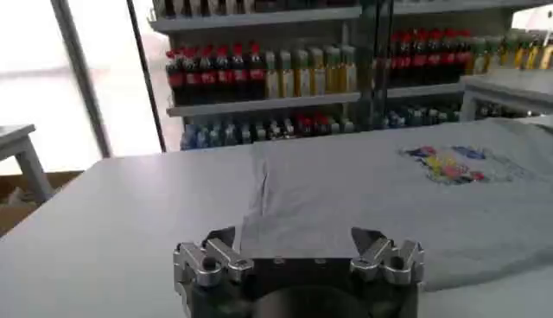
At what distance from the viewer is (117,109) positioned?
1886 millimetres

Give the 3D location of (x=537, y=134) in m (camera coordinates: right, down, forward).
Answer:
(0.484, -0.052, 0.526)

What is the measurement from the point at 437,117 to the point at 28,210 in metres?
2.245

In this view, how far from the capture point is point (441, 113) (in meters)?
1.427

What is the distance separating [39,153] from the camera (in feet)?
6.502

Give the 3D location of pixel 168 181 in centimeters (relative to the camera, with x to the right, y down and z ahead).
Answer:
(-17.4, 3.1, 45.6)

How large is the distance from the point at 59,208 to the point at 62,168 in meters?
2.050

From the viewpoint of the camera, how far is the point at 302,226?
0.328 metres

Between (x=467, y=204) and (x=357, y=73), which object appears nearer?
(x=467, y=204)

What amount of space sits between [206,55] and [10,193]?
1.700 metres

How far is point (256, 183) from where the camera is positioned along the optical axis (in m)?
0.430

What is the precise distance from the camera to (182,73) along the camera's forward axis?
49.41 inches

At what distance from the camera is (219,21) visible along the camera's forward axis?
1.178 meters

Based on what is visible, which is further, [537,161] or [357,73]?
[357,73]

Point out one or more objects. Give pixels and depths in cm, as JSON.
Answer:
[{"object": "shirt", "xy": [389, 190], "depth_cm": 38.8}]

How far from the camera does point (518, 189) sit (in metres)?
0.368

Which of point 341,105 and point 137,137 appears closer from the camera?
point 341,105

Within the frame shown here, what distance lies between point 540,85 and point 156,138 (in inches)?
78.76
